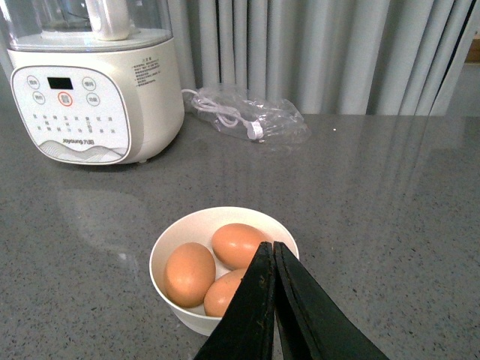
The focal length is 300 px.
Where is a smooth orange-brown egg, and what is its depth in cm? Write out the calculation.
Location: (235, 241)
Endpoints: (222, 261), (249, 225)
Apparent size = sqrt((249 - 222)^2 + (261 - 225)^2) = 45 px
Physical size: about 4.0 cm
Depth = focal length * physical size / apparent size = 300 * 4.0 / 45 = 26.7 cm
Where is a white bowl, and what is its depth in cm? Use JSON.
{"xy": [196, 228], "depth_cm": 27.8}
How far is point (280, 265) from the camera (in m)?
0.09
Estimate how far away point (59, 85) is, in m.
0.36
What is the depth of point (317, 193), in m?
0.40
